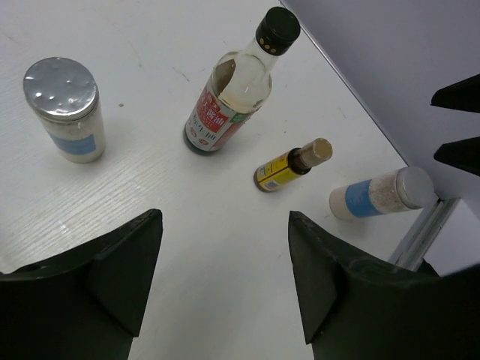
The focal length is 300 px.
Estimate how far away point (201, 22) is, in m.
0.502
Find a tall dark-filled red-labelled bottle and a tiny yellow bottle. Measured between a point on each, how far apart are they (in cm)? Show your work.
Tall dark-filled red-labelled bottle: at (233, 90), depth ≈ 29.3 cm
Tiny yellow bottle: at (289, 167), depth ≈ 37.9 cm
Gap across the image ≈ 10.1 cm
Depth gap = 37.9 − 29.3 = 8.6 cm
Distance = √(gap across the image² + depth gap²) = √(10.1² + 8.6²) = 13.3 cm
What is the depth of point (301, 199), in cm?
49.4
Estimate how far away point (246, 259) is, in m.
0.437
